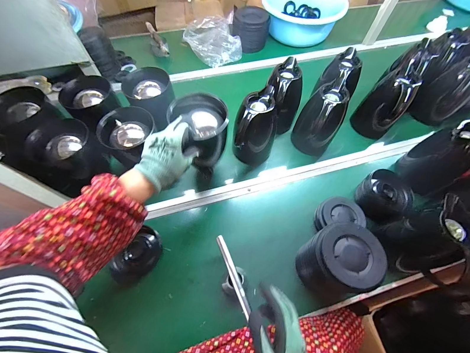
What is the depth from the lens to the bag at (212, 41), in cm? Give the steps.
Edges: (183, 40), (240, 40)
Real size parallel to the image plane: about 25.8 cm
Apparent size = 240 - 183 = 57 px
Focal length: about 210 px
Distance = focal length * real size / apparent size = 210 * 25.8 / 57 = 95.1 cm
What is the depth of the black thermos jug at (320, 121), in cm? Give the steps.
Edges: (343, 79), (298, 150)
Real size parallel to the image plane: about 25.4 cm
Apparent size = sqrt((343 - 298)^2 + (150 - 79)^2) = 84 px
Distance = focal length * real size / apparent size = 210 * 25.4 / 84 = 63.5 cm
